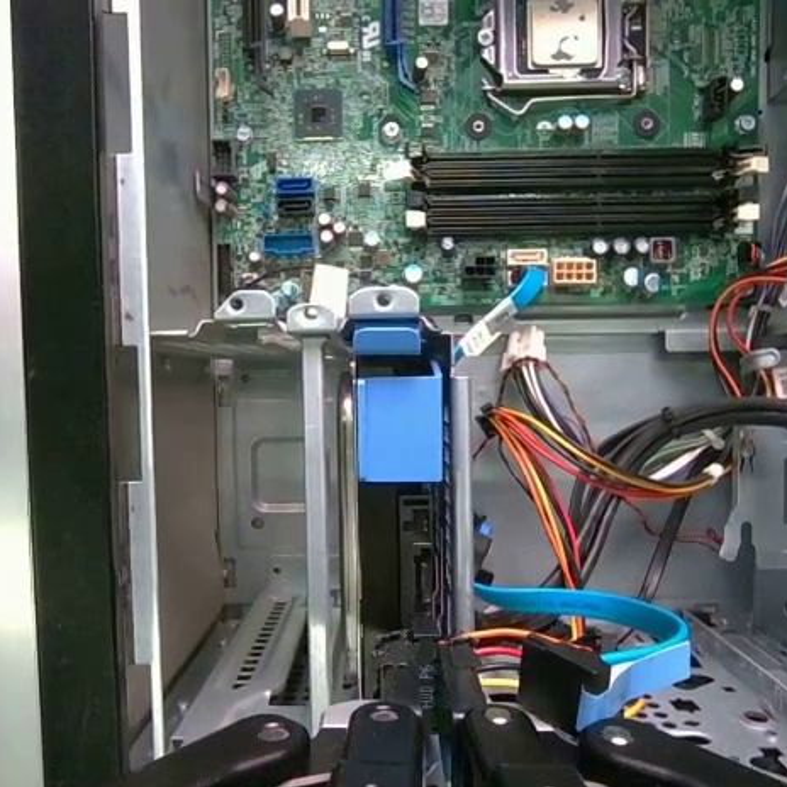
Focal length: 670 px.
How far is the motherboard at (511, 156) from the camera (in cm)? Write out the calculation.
Real size ≈ 24.0 cm
Edge pixels: (212, 156), (760, 156)
Size in the image = 760 - 212 = 548 px
Distance = focal length * real size / size in the image = 670 * 24.0 / 548 = 29.3 cm
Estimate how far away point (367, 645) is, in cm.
17.6
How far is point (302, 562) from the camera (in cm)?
32.9
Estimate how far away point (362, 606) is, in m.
0.176
